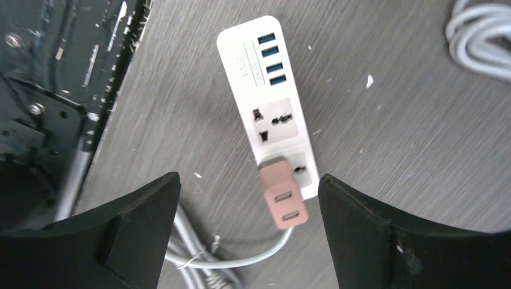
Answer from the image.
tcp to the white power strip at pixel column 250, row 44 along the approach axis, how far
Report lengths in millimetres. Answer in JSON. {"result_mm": 97}
